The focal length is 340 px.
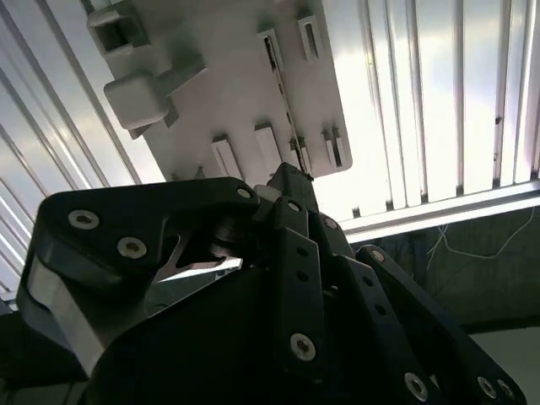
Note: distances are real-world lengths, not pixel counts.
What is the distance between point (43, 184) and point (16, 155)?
41 millimetres

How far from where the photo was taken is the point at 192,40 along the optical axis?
306 mm

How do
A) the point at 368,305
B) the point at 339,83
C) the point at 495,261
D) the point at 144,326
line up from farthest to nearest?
the point at 495,261, the point at 339,83, the point at 368,305, the point at 144,326

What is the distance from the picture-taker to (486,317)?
161.4cm

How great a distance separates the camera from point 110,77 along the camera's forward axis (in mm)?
330

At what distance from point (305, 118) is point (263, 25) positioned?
0.09m

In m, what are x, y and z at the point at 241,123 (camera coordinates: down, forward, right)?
(-0.078, 0.343, -0.028)

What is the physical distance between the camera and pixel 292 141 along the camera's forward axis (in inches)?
13.72

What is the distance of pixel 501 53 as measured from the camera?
308mm

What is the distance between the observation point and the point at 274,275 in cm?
8.6

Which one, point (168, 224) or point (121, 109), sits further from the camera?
point (121, 109)

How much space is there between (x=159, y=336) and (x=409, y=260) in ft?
5.03

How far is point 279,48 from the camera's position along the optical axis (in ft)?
1.00

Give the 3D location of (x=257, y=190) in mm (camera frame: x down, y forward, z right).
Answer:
(-4, 132, -4)

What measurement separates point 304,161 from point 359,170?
7.2 cm

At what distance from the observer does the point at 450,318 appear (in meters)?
0.10

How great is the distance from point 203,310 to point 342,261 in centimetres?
4.9

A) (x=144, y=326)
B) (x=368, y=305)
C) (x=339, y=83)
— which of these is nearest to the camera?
(x=144, y=326)

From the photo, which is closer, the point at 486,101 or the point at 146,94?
the point at 146,94

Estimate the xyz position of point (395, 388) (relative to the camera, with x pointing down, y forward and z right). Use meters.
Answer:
(0.036, 0.064, 0.024)

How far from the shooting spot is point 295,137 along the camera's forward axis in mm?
341

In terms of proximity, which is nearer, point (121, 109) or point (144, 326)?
point (144, 326)

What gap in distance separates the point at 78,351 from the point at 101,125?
0.34 meters
